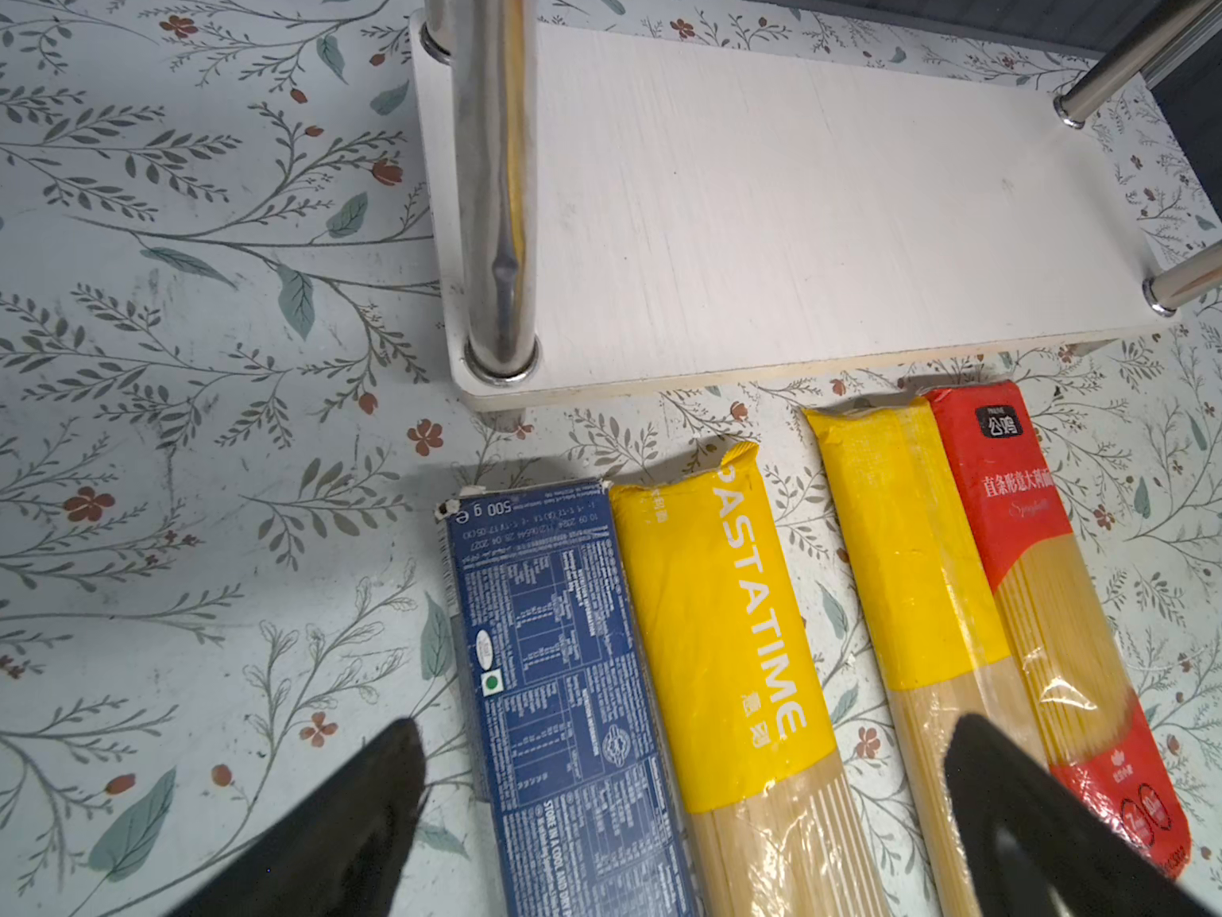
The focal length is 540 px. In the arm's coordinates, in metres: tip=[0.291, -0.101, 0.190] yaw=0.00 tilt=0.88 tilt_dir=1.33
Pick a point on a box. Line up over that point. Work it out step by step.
Box: at (576, 783)
Spot straight below the gripper: (582, 704)
Offset right in the picture ≈ 0.000 m
Offset up in the picture ≈ -0.026 m
Picture right, in the arm's axes = (cos(yaw), sin(yaw)) = (cos(0.00), sin(0.00)) = (1.000, 0.000)
Picture up, in the arm's axes = (-sin(yaw), cos(yaw)) = (0.000, 1.000)
Move = offset right × picture right + offset up × picture up = 0.000 × (1.000, 0.000) + (-0.026) × (0.000, 1.000) = (0.000, -0.026) m
Target = tip + move = (0.291, -0.101) + (0.000, -0.026) = (0.291, -0.127) m
Length of the move = √(0.000² + (-0.026)²) = 0.026 m
Lined up to begin with (within 0.02 m)? 0.026 ≥ 0.02, so no
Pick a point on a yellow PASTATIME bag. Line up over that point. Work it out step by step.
Yellow PASTATIME bag: at (719, 617)
Spot straight below the gripper: (582, 704)
Offset right in the picture ≈ 0.064 m
Offset up in the picture ≈ 0.035 m
Picture right, in the arm's axes = (cos(yaw), sin(yaw)) = (cos(0.00), sin(0.00)) = (1.000, 0.000)
Picture up, in the arm's axes = (-sin(yaw), cos(yaw)) = (0.000, 1.000)
Move = offset right × picture right + offset up × picture up = 0.064 × (1.000, 0.000) + 0.035 × (0.000, 1.000) = (0.064, 0.035) m
Target = tip + move = (0.291, -0.101) + (0.064, 0.035) = (0.355, -0.066) m
Length of the move = √(0.064² + 0.035²) = 0.073 m
Lined up to begin with (within 0.02 m)? 0.073 ≥ 0.02, so no
